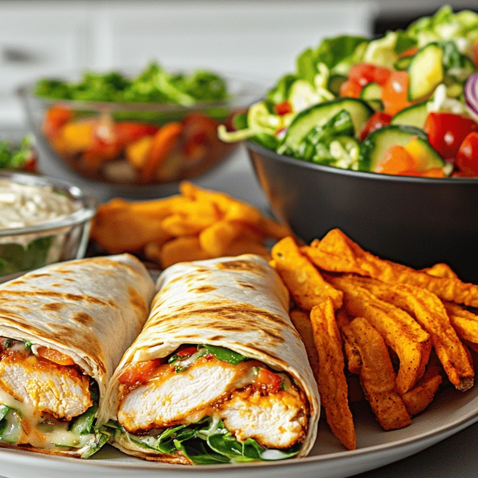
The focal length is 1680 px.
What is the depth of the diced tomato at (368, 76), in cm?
98.5
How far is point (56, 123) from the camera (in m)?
1.141
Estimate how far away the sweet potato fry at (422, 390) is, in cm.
77.8
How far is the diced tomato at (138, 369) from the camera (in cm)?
76.7
